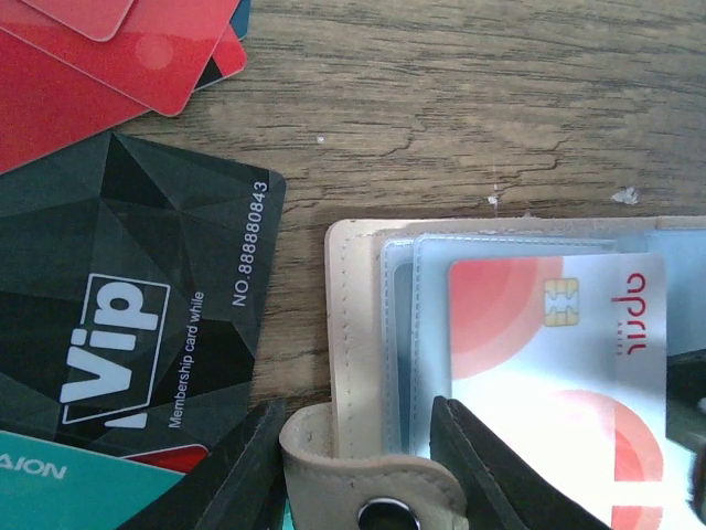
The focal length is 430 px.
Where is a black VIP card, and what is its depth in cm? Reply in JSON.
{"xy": [138, 242], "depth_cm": 8.6}
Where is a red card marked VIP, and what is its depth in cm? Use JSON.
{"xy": [156, 60], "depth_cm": 8.4}
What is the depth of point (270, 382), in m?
0.097
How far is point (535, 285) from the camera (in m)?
0.104
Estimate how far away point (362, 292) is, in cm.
9.5
